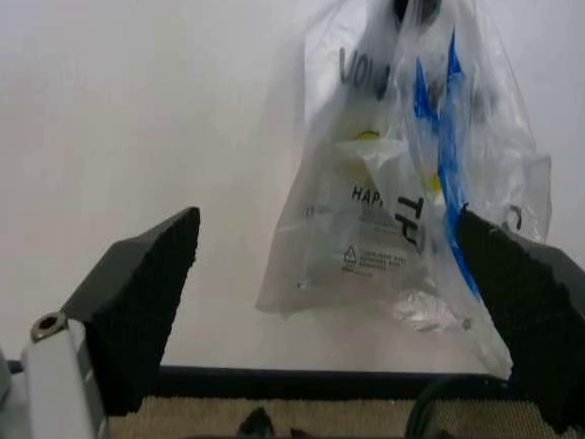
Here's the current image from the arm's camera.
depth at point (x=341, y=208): 18 in
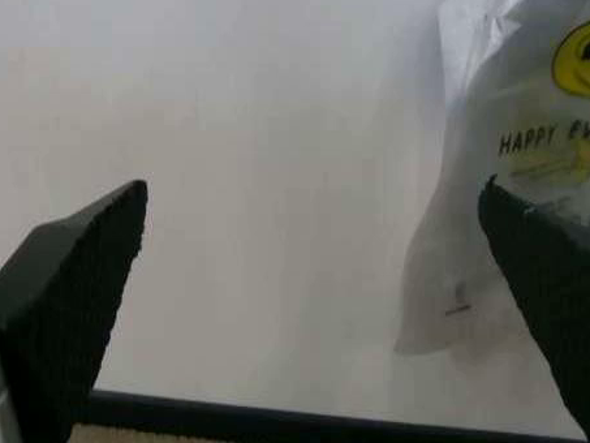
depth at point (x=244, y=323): 23 in
